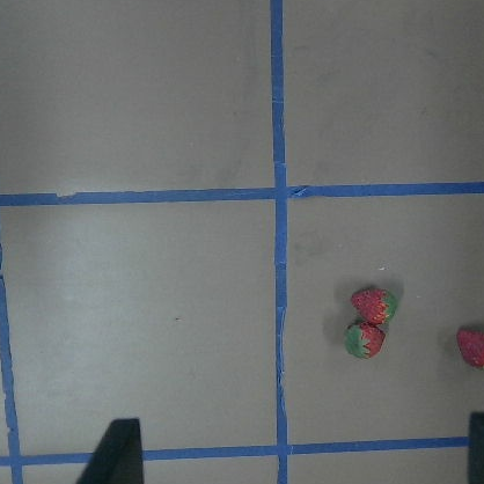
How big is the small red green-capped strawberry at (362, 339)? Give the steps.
Physical span ≈ 3.2 cm
Edge pixels: (345, 334), (381, 346)
Span in the image = √((381 − 345)² + (346 − 334)²) = 38 px
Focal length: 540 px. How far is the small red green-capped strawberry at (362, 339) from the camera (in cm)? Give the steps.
Distance = focal length × physical span / span in the image = 540 × 3.2 / 38 = 45.5 cm
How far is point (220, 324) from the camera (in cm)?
47.8
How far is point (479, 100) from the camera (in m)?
0.456
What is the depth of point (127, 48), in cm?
43.7
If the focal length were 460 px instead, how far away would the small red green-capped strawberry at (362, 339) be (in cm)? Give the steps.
Distance = focal length × physical span / span in the image = 460 × 3.2 / 38 = 38.7 cm
